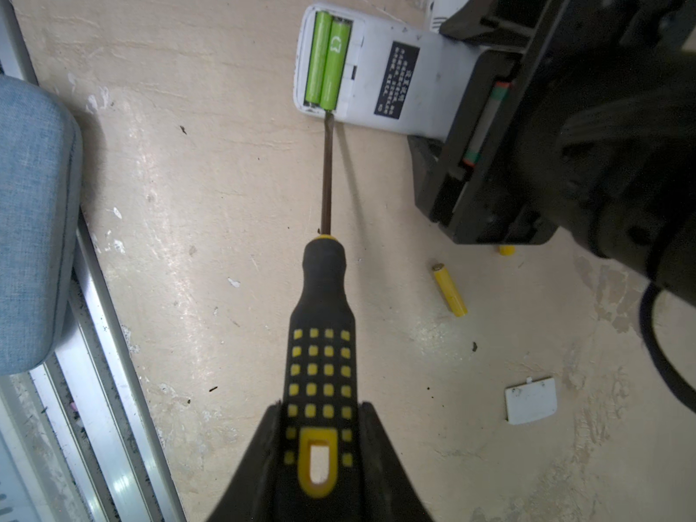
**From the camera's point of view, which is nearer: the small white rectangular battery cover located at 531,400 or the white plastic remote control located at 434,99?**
the white plastic remote control

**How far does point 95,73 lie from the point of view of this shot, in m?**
roughly 0.163m

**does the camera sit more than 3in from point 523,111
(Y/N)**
Y

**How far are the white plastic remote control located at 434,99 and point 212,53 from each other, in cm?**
roughly 14.4cm

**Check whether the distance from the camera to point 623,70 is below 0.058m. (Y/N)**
N

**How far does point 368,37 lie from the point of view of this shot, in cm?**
roughly 16.5cm

